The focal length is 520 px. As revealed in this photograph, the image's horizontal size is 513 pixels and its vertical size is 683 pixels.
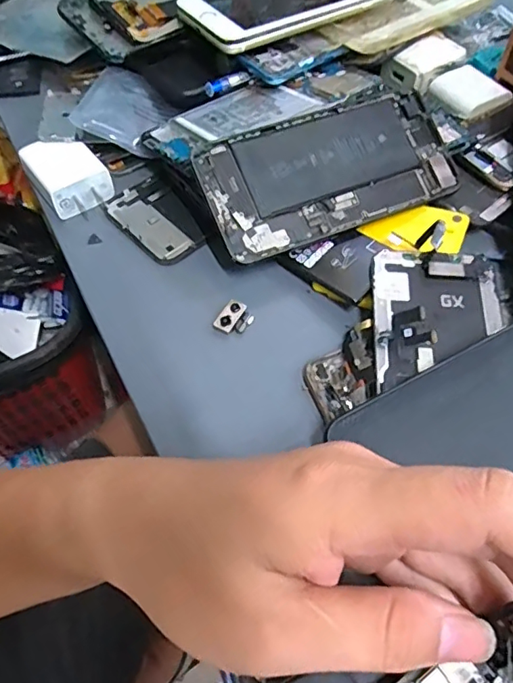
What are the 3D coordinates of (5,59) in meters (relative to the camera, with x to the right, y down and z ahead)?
(-0.197, -0.222, 0.412)

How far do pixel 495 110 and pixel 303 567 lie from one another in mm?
342

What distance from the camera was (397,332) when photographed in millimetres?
265

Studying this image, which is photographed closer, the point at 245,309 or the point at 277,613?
the point at 277,613

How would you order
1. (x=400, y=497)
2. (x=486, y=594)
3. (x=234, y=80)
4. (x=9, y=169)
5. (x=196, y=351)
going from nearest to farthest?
(x=400, y=497)
(x=486, y=594)
(x=196, y=351)
(x=234, y=80)
(x=9, y=169)

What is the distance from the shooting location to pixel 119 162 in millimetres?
362

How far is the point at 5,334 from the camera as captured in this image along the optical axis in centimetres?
75.2

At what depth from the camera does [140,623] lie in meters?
0.44

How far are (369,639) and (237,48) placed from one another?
34.8 cm

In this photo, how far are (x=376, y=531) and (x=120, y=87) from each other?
1.132 ft

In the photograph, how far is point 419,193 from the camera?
321mm

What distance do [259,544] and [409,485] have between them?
0.154 feet

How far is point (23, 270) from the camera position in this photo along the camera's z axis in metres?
0.75

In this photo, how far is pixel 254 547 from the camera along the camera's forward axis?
15.5 cm

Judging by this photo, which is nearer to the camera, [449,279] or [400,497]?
[400,497]

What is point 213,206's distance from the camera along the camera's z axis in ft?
0.97

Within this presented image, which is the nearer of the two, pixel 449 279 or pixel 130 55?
pixel 449 279

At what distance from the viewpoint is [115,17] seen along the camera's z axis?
0.37 meters

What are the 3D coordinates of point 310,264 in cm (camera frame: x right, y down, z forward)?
(3.2, -4.5, 30.4)

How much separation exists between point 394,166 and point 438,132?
0.139 ft

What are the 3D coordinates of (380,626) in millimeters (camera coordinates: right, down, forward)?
(36, 83, 152)

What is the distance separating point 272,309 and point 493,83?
9.32 inches

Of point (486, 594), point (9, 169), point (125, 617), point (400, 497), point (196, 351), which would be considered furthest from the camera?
point (9, 169)
